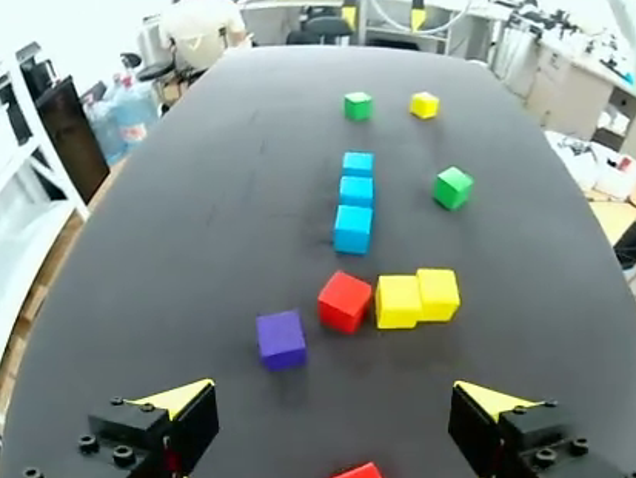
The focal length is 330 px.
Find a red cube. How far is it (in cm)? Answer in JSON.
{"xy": [345, 295], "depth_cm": 23.6}
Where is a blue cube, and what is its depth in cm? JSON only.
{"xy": [353, 222], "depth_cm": 27.7}
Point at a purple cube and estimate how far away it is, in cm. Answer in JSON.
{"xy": [281, 330], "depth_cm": 21.8}
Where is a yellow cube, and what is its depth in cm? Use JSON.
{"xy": [398, 292], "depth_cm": 23.8}
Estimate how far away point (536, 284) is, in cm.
27.6
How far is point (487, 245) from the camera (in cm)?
30.5
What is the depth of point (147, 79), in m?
1.729
